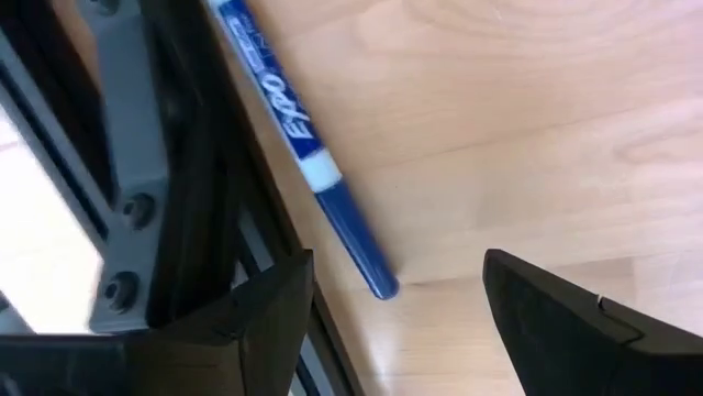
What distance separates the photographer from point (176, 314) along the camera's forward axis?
8.3 centimetres

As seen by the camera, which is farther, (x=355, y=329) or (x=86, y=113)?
(x=355, y=329)

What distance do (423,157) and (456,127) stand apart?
1.3 cm

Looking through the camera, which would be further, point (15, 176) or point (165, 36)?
point (15, 176)

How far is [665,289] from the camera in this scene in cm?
11.1

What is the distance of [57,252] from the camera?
170mm

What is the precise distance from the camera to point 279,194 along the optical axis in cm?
12.9

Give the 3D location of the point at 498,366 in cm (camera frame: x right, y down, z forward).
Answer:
(5.6, 6.5, 13.8)

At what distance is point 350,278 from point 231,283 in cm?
4.9

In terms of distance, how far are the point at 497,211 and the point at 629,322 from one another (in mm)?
55

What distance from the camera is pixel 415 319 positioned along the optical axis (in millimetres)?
137

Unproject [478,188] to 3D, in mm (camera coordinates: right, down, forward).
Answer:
(38, -4, 110)

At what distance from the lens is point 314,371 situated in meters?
0.137

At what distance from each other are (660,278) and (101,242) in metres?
0.189

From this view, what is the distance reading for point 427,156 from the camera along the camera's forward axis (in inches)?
4.29

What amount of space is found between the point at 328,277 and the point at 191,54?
0.089m

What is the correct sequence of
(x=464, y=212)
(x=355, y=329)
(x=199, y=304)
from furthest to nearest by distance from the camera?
(x=355, y=329) → (x=464, y=212) → (x=199, y=304)

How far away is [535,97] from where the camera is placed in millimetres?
96

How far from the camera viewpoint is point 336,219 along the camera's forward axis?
12.0cm

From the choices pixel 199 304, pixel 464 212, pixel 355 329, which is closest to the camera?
pixel 199 304

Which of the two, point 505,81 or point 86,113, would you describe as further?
point 86,113

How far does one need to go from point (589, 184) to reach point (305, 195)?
8.9cm

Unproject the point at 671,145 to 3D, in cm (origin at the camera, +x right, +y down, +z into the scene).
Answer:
(8.5, -1.5, 9.4)
